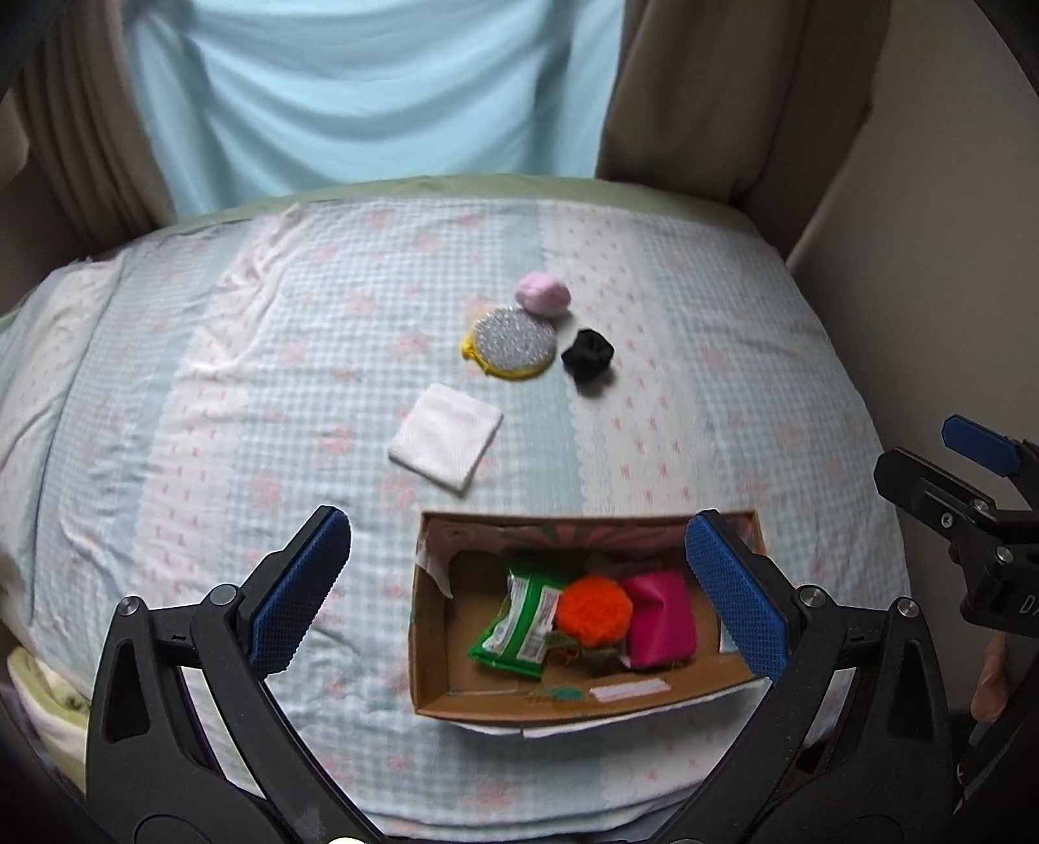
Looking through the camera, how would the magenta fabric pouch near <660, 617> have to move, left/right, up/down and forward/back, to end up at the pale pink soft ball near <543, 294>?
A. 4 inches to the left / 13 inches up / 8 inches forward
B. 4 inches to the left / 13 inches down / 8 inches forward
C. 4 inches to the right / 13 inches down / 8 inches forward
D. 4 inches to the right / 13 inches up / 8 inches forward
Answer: A
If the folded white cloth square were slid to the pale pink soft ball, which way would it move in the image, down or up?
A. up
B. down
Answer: A
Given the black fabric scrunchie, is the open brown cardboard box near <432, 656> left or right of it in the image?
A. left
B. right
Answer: A
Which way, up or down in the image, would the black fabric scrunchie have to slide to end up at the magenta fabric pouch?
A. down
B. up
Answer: A
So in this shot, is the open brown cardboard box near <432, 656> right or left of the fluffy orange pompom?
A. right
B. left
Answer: B
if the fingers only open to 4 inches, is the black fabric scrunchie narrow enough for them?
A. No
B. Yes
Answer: B
